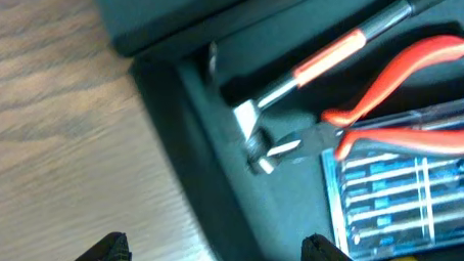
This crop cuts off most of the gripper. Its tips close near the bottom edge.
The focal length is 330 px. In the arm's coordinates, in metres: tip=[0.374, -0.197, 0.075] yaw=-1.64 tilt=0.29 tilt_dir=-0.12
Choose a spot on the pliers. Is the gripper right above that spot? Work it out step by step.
Pliers: at (441, 48)
Going straight down, the gripper lands at: (213, 186)
Gap right in the picture ≈ 0.104 m
Gap up in the picture ≈ 0.064 m
Picture right, in the arm's axes = (cos(yaw), sin(yaw)) = (cos(-1.64), sin(-1.64)) = (-0.069, -0.998)
Picture up, in the arm's axes = (-sin(yaw), cos(yaw)) = (0.998, -0.069)
Move = gap right · picture right + gap up · picture up = 0.104 · (-0.069, -0.998) + 0.064 · (0.998, -0.069) = (0.057, -0.108) m
Target = tip + move = (0.374, -0.197) + (0.057, -0.108) = (0.431, -0.305) m
Distance to move = √(0.057² + (-0.108)²) = 0.122 m
Lined up (within 0.02 m)? 0.122 ≥ 0.02, so no
